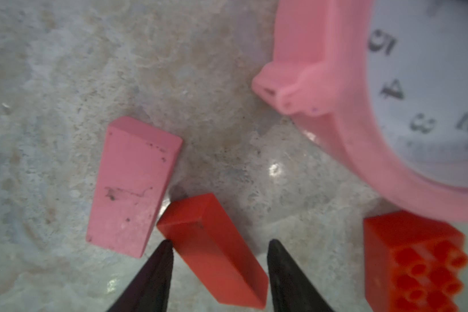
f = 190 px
Is the pink block at 142,149 more than 60 millimeters wide? Answer in JSON. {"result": false}
which way does the pink block at 142,149 move in the image to get to the red block at 195,223, up or down? Answer in JSON. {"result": "down"}
